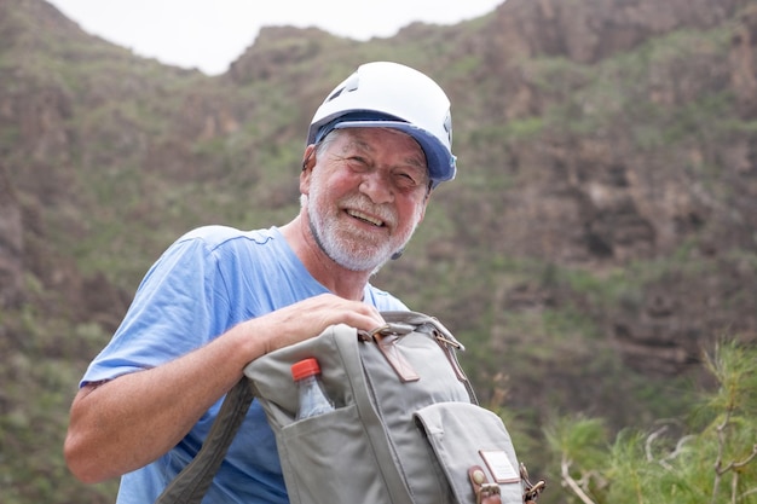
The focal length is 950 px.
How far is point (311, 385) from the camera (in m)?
1.243
